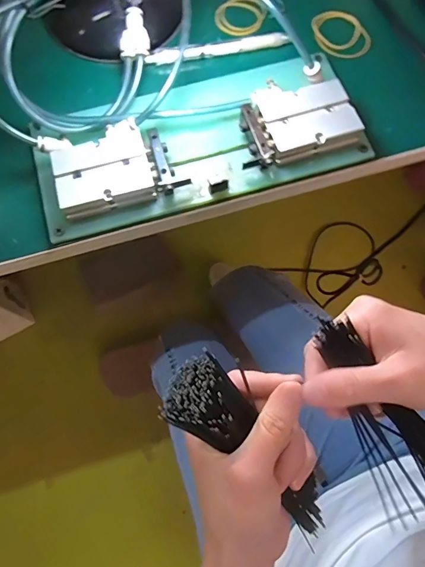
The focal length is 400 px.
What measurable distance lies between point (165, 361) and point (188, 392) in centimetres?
34.9

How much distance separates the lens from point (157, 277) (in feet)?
3.540

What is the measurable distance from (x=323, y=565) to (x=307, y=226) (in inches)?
35.01

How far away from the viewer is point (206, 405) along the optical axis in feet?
0.686

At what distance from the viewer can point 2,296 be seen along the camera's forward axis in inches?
37.51

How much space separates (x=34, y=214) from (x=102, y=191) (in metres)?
0.071

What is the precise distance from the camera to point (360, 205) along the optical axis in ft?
3.552

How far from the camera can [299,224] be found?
1110mm

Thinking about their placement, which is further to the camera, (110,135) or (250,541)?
(110,135)

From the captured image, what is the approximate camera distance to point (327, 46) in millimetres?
393

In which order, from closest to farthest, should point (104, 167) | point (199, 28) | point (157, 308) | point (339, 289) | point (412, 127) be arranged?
point (104, 167) → point (412, 127) → point (199, 28) → point (339, 289) → point (157, 308)

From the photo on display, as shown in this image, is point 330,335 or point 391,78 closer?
point 330,335

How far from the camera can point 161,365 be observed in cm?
55.9

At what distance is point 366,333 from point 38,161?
296mm

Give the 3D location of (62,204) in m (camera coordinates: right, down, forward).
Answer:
(-0.115, -0.060, 0.308)

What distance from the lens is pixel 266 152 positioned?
0.322 meters

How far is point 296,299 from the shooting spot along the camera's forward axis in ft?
1.817

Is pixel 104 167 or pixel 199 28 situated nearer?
pixel 104 167

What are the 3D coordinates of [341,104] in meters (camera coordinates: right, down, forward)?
(0.108, -0.150, 0.336)

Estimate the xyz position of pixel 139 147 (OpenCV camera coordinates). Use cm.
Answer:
(-5.9, -11.0, 32.6)

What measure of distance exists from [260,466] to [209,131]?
0.892 ft

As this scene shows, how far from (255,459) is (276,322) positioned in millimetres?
351

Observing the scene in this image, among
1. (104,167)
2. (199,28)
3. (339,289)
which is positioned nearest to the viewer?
(104,167)
